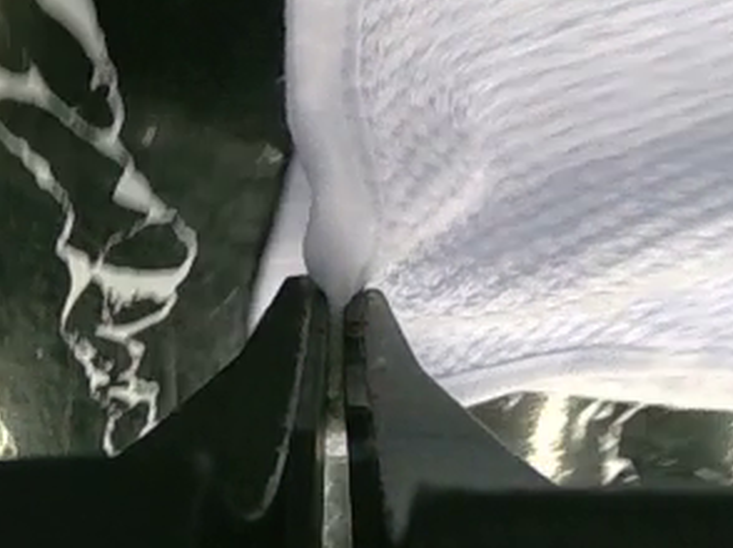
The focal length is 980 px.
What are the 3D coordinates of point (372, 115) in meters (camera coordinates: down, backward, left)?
(-0.029, -0.176, -0.001)

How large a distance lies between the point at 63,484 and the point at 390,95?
14.7cm

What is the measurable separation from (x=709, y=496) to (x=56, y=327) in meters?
0.178

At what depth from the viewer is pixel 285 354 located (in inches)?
4.31

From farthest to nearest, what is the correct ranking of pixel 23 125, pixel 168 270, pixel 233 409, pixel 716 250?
pixel 716 250 > pixel 168 270 > pixel 23 125 > pixel 233 409

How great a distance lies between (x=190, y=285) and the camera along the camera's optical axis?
0.199 meters

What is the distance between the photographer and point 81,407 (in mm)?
209

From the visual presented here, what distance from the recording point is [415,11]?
17.0cm

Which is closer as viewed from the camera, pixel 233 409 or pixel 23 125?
pixel 233 409

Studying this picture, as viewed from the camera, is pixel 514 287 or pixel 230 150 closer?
pixel 230 150

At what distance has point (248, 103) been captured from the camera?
17.9cm

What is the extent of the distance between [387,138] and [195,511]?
0.473 ft

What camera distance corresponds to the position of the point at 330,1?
0.165m

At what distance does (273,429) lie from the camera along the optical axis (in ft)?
0.291

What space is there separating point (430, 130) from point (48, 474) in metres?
0.153

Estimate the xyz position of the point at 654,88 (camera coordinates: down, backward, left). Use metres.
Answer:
(-0.037, -0.192, -0.057)

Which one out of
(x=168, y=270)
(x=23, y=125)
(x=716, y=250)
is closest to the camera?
(x=23, y=125)

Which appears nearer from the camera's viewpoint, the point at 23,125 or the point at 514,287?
the point at 23,125

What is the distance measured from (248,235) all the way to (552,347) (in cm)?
7.2

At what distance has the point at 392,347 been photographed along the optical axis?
114mm

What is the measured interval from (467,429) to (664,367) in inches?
6.10

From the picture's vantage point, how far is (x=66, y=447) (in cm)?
21.5

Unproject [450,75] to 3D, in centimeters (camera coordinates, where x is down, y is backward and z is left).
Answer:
(-3.7, -17.9, -1.5)
